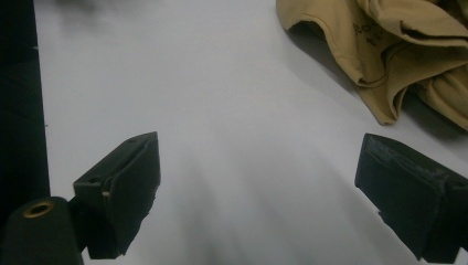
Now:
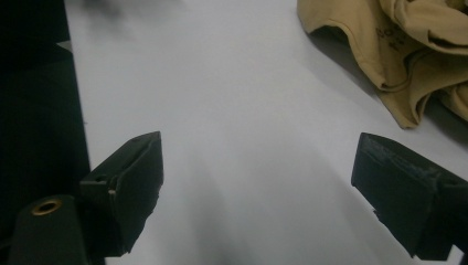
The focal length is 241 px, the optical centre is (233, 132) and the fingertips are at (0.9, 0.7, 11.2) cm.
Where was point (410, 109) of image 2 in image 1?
[387, 105]
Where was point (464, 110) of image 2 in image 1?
[440, 104]
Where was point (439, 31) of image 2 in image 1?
[413, 23]
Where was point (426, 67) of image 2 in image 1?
[402, 62]
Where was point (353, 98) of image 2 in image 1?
[332, 95]
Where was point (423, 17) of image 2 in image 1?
[398, 10]
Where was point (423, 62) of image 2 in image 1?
[399, 56]
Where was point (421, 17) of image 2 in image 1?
[395, 10]
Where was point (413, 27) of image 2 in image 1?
[386, 18]
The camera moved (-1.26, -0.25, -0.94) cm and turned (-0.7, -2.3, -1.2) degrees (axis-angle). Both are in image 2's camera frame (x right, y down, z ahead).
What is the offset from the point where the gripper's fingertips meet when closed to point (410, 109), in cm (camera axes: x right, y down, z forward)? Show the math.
Same point in image 1: (387, 105)
Lens distortion: small
Corrected for the turn = (387, 105) rotated by (0.7, 2.3, 1.2) degrees = (402, 105)
Shift in x = 402 - 410 = -8 px, too small to triangulate
Depth ~ 18.4 cm
Right of the camera = (x - centre x) * depth / focal length = (410 - 233) * 18.4 / 241 = 13.5 cm
Down from the camera = (y - centre y) * depth / focal length = (109 - 132) * 18.4 / 241 = -1.8 cm
Offset = (right, down, depth) - fingertips = (13.5, -1.8, 18.4) - (0.9, 0.7, 11.2) = (12.6, -2.5, 7.2) cm
If I closed now, would that point be between the fingertips? no
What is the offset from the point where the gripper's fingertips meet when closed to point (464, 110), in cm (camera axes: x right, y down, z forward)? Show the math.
Same point in image 1: (440, 104)
Lens distortion: small
Corrected for the turn = (440, 104) rotated by (0.7, 2.3, 1.2) degrees = (458, 105)
Shift in x = 458 - 464 = -6 px, too small to triangulate
Depth ~ 16.0 cm
Right of the camera ~ 15.5 cm
Down from the camera ~ -1.4 cm
Offset = (right, down, depth) - fingertips = (15.5, -1.4, 16.0) - (0.9, 0.7, 11.2) = (14.6, -2.1, 4.8) cm
If I closed now, would that point be between the fingertips? no
